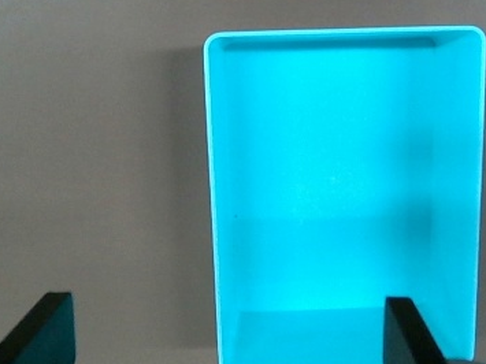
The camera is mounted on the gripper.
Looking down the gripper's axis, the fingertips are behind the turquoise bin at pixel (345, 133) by 15.3 in.
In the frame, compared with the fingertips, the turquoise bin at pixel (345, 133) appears higher.
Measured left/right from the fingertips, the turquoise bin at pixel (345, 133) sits 3.7 in right.
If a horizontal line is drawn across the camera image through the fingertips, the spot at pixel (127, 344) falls below it.
